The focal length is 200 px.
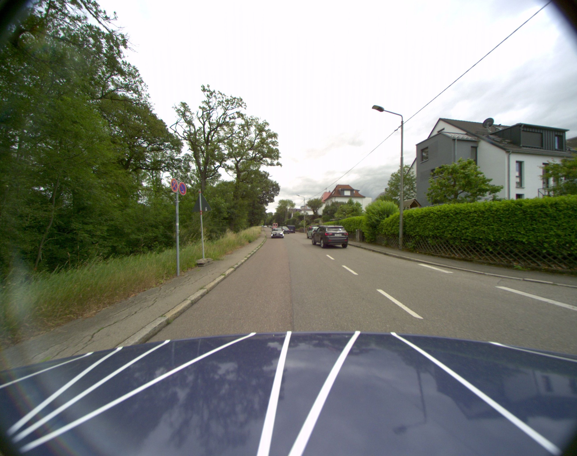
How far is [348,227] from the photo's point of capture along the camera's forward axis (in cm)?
2125

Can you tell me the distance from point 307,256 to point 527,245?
829cm

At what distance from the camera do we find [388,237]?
1365 cm

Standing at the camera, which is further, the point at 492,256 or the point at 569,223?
the point at 492,256

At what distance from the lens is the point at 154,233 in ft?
61.9

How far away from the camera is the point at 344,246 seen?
558 inches

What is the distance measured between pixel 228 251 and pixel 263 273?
16.3 ft

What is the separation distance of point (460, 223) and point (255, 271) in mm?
8618

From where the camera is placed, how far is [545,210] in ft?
21.3

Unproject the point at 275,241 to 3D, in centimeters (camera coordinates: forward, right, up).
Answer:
(2333, -169, -123)

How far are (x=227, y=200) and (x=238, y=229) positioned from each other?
23.2m

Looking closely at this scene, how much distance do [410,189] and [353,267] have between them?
69.0 ft

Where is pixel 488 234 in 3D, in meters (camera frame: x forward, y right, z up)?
(7.52, 7.37, -0.14)

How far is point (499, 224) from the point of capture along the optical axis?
7.28m

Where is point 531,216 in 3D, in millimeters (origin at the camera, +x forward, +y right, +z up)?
(6660, 7935, 464)

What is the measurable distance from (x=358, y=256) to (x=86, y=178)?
1487 cm

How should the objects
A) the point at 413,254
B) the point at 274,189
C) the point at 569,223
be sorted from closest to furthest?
1. the point at 569,223
2. the point at 413,254
3. the point at 274,189

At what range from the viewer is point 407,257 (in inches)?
382

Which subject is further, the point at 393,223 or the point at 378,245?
the point at 378,245

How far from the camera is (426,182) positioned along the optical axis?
21606 millimetres

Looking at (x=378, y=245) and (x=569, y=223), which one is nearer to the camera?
(x=569, y=223)

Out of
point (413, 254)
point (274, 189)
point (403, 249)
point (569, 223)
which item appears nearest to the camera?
point (569, 223)

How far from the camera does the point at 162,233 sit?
65.3ft
